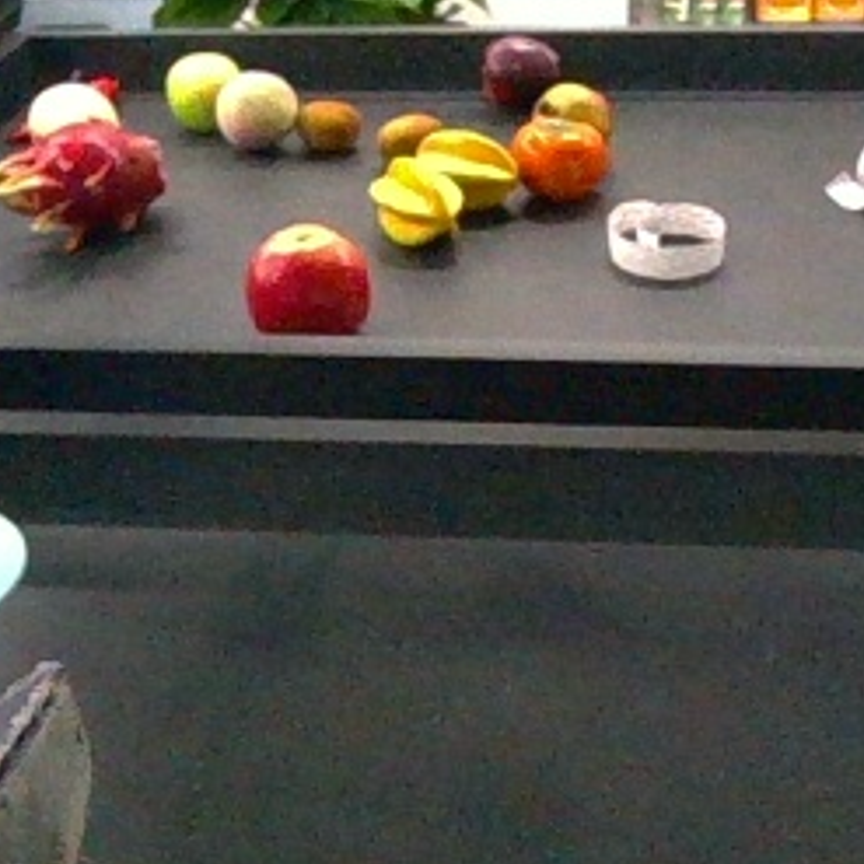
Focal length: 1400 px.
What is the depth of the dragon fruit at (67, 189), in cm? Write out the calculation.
Actual span ~ 13.3 cm
Opposite edges: (11, 209), (159, 157)
Span in pixels = sqrt((159 - 11)**2 + (209 - 157)**2) = 157 px
Depth = focal length * actual span / span in pixels = 1400 * 13.3 / 157 = 118.6 cm
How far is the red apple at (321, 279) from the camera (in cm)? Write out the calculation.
Actual span ~ 9.0 cm
Opposite edges: (246, 279), (369, 279)
Span in pixels = 369 - 246 = 123 px
Depth = focal length * actual span / span in pixels = 1400 * 9.0 / 123 = 102.4 cm
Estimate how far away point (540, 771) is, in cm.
68.7
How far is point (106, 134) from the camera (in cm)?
118.7
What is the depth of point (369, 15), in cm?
212.8
